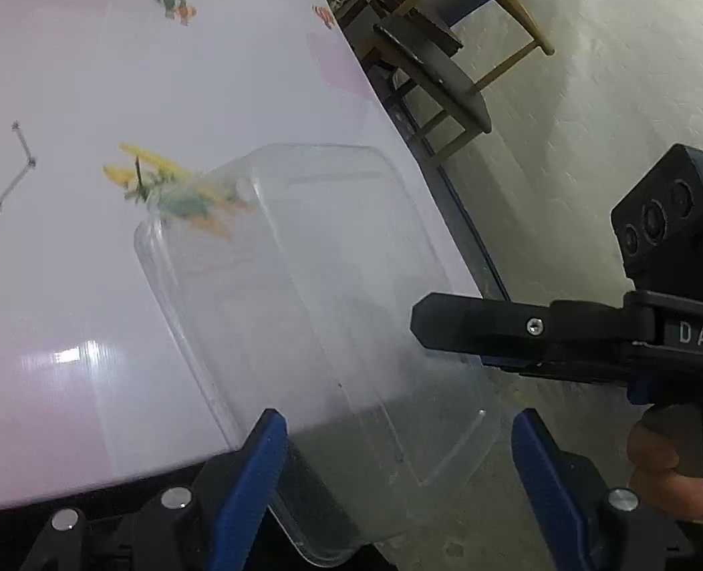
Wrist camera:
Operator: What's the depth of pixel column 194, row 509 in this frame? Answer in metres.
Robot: ~0.070m
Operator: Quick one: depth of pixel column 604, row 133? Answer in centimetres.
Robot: ~120.6cm
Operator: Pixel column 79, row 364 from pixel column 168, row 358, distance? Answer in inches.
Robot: ~1.3in
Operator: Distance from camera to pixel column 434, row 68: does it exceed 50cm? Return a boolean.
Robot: true
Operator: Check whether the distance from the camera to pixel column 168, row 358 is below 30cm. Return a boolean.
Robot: true
